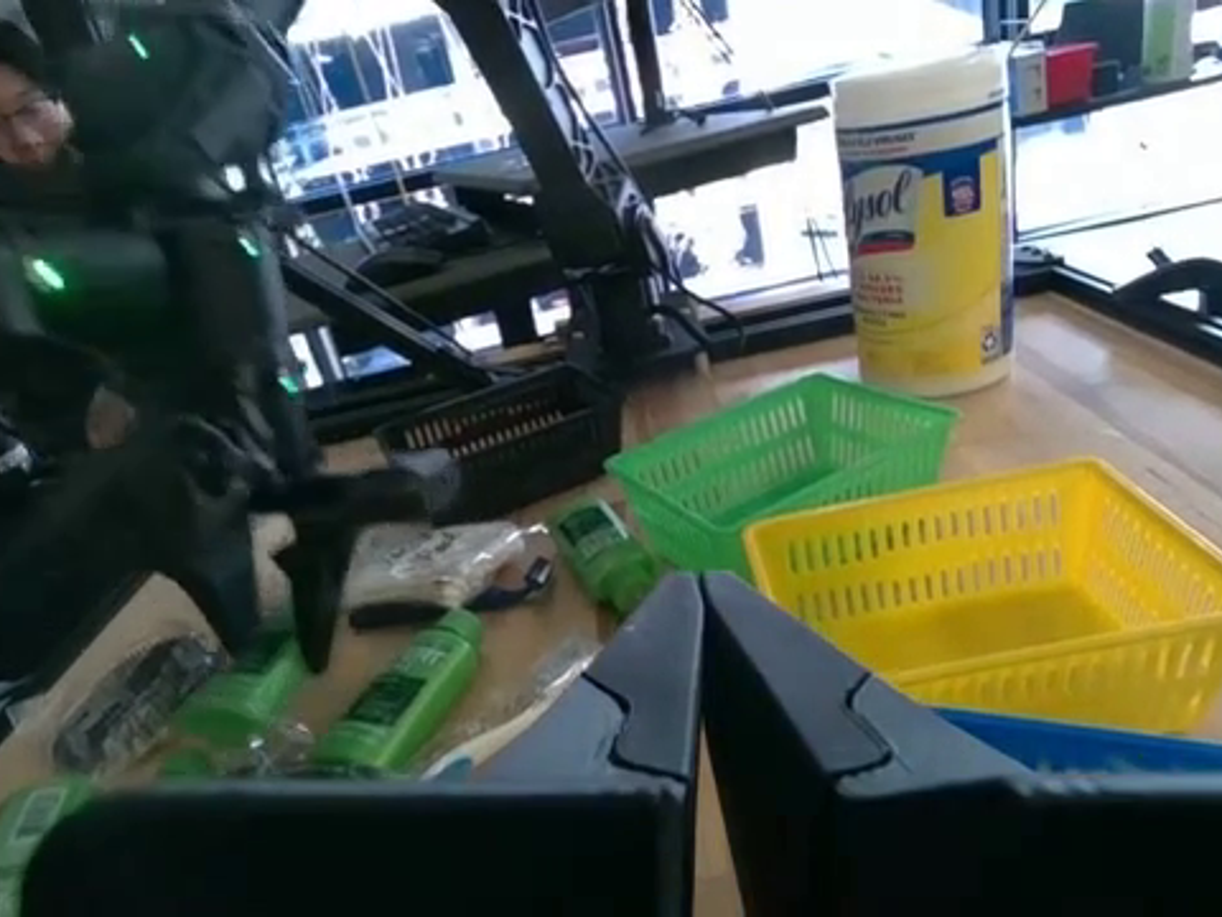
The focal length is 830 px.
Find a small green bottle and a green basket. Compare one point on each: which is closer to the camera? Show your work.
Small green bottle: pixel (372, 742), depth: about 33.0 cm
Green basket: pixel (826, 441), depth: about 49.8 cm
Depths: 33.0 < 49.8
Closer: small green bottle
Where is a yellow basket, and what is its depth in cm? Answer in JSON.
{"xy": [1017, 589], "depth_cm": 35.4}
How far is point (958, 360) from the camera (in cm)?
55.1
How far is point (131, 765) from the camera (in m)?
0.383
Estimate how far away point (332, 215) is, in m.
3.379
